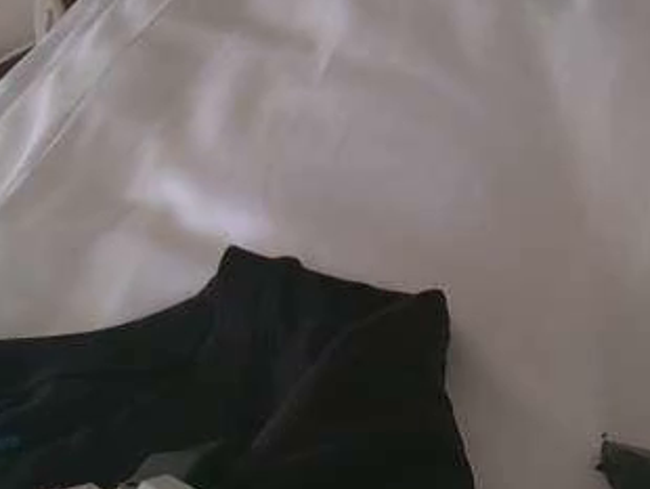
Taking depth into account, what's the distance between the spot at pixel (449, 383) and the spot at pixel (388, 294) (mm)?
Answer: Measured in 3D, the distance from the spot at pixel (449, 383) to the spot at pixel (388, 294) is 38mm.
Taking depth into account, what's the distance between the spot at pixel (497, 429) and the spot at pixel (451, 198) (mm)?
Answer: Measured in 3D, the distance from the spot at pixel (497, 429) to the spot at pixel (451, 198) is 101mm.
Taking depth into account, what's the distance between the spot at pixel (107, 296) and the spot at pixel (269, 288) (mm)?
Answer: Measured in 3D, the distance from the spot at pixel (107, 296) to the spot at pixel (269, 288) is 101mm.
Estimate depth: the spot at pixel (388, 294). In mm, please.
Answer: The distance between the lens and the spot at pixel (388, 294) is 245mm.
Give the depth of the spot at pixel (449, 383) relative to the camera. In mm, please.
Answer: In this image, the depth of the spot at pixel (449, 383) is roughly 218mm.
